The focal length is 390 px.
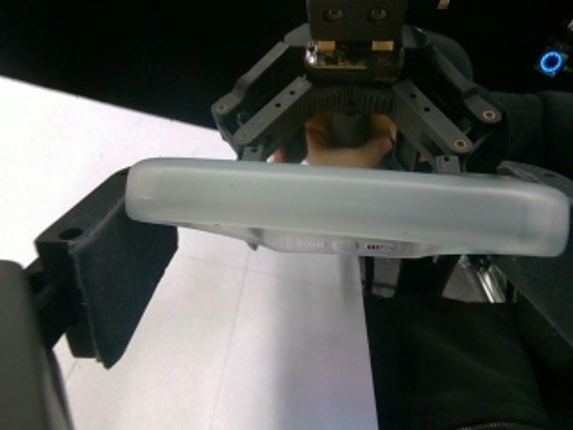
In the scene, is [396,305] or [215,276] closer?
[215,276]

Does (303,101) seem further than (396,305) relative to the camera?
No

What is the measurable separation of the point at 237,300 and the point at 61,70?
109.6 centimetres

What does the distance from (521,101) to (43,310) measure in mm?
410

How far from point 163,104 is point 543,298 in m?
1.17

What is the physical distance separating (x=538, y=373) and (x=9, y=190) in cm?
47.8

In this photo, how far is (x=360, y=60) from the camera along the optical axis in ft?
0.61

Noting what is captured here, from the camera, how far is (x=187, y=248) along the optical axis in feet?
1.15

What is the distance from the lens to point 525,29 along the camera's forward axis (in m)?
1.01

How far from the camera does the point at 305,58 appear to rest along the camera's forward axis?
0.20 meters

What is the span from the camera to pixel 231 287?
12.85 inches

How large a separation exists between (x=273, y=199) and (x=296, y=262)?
11.90 inches

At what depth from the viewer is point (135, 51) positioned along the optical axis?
1.06 m

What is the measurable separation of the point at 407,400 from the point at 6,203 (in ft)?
1.21

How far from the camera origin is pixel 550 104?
35.0 centimetres

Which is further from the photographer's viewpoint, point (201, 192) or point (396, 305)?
point (396, 305)

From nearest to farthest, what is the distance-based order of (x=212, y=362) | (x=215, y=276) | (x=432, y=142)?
(x=432, y=142) < (x=212, y=362) < (x=215, y=276)

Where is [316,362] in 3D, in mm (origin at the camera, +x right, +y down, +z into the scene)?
(22, 110, 287)

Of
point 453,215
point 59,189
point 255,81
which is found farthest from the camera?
point 59,189

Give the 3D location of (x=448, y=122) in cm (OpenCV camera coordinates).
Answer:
(7.1, -4.0, 16.6)

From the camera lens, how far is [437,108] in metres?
0.17

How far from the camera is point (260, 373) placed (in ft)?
0.89

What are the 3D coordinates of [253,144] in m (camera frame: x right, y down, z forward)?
(-0.015, -0.032, 0.175)
